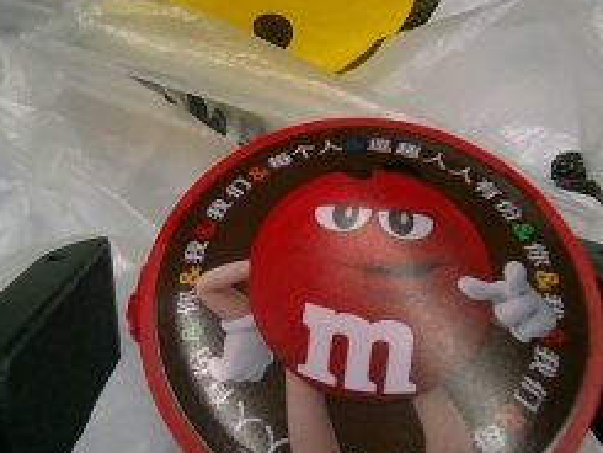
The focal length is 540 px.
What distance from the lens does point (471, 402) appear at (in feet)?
0.22

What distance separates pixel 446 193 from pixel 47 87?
0.10 meters

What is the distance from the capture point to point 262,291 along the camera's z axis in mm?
73

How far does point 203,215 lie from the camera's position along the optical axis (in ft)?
0.26

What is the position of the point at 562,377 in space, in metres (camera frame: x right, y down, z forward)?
(0.032, 0.019, 0.067)

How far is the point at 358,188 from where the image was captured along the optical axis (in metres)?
0.08

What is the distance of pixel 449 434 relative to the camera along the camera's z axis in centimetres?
6.5

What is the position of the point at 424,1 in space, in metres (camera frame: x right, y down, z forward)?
(0.030, -0.055, 0.132)

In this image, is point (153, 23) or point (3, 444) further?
point (153, 23)

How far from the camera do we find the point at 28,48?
0.12 metres

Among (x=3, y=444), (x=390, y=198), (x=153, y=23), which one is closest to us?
(x=3, y=444)

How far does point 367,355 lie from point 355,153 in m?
0.03

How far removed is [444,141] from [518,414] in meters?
0.04

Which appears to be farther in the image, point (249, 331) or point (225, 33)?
point (225, 33)

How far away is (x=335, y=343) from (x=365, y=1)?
0.10m

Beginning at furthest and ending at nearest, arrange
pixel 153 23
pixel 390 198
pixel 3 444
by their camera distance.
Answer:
pixel 153 23
pixel 390 198
pixel 3 444

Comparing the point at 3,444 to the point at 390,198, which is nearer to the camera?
the point at 3,444

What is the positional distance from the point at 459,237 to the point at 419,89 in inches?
2.53

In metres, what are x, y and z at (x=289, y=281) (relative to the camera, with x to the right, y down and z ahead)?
(-0.002, 0.008, 0.074)

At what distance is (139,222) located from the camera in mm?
142

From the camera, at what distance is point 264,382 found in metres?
0.07

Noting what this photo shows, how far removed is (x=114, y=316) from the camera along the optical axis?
0.10 meters

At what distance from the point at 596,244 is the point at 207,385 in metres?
0.06
